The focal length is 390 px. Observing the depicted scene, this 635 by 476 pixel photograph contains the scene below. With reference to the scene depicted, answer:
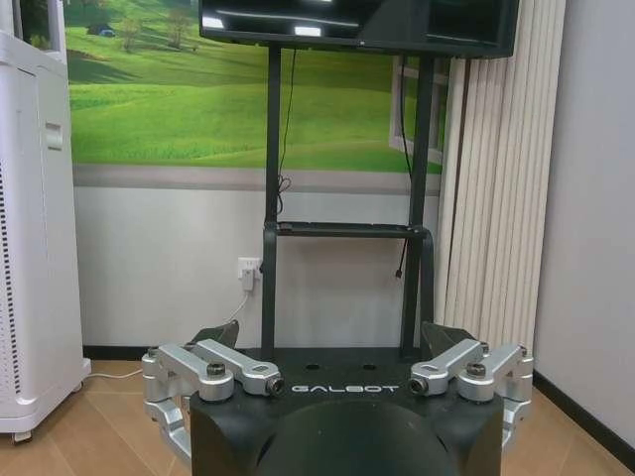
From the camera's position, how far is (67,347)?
1.19m

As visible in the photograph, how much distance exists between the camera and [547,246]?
140.8cm

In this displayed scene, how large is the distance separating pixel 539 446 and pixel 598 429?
202 millimetres

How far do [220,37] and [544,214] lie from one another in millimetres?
1222

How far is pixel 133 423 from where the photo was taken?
3.817ft

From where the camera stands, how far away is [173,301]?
4.996 feet

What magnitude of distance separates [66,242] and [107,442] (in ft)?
1.95

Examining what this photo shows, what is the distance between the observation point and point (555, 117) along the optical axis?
1369 millimetres

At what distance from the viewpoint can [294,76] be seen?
1.40 meters

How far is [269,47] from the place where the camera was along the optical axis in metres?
1.25

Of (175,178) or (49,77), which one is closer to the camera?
(49,77)

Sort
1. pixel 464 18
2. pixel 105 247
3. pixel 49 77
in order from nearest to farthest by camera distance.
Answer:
pixel 49 77
pixel 464 18
pixel 105 247

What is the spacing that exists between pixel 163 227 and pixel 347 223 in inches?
27.47

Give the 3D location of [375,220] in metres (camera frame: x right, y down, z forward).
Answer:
(0.240, -0.078, 1.502)

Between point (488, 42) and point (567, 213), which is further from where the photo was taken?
point (567, 213)

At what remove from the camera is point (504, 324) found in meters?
1.43

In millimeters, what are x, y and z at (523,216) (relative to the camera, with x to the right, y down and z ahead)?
(743, -85, 1367)

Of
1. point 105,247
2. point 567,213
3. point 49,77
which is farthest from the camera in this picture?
point 105,247

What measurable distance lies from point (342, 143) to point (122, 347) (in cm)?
118.0

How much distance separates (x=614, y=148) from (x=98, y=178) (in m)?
1.71

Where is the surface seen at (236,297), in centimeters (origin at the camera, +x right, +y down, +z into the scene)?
(-30.1, 22.6, 152.9)

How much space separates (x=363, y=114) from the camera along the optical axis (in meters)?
1.43

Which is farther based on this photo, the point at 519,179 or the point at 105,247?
the point at 105,247
